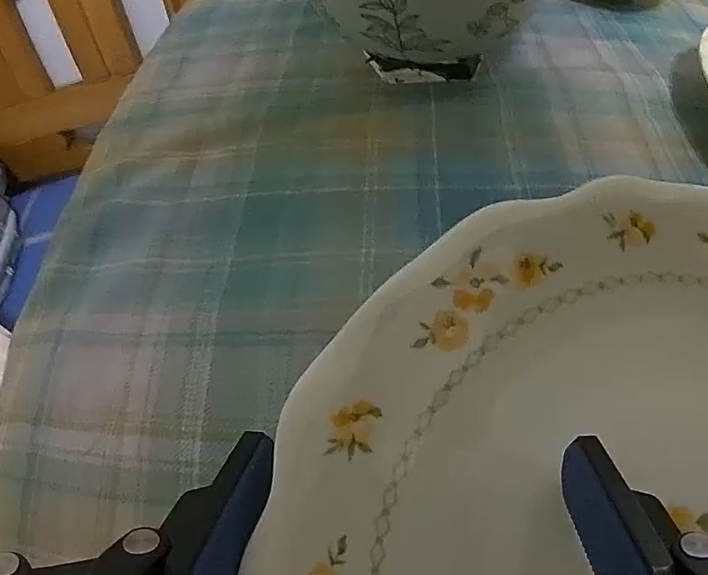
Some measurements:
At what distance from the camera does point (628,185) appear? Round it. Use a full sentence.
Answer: Measured from the camera, point (628,185) is 13 cm away.
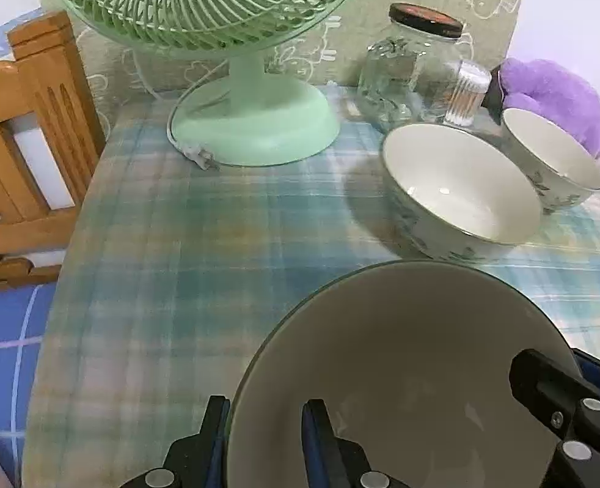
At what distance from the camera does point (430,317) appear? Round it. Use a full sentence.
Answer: Measured from the camera, point (430,317) is 13 cm away.
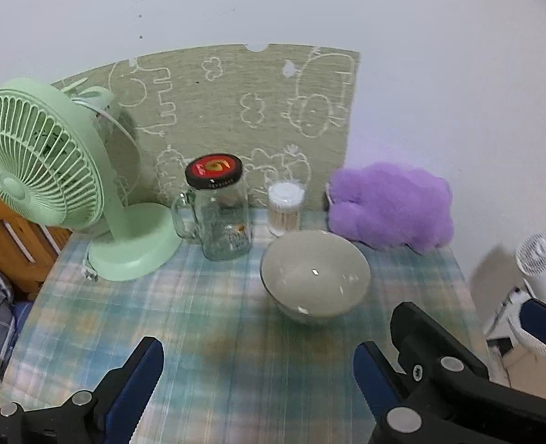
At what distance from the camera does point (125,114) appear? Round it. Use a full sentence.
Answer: Measured from the camera, point (125,114) is 39 cm away.
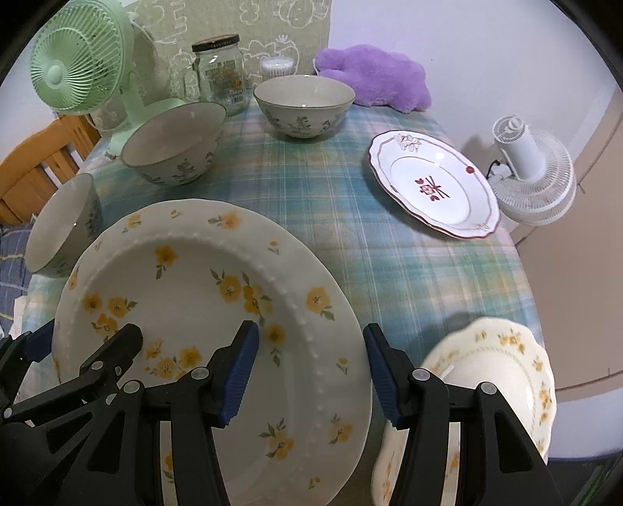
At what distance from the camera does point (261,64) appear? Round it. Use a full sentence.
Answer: Measured from the camera, point (261,64) is 30 cm away.
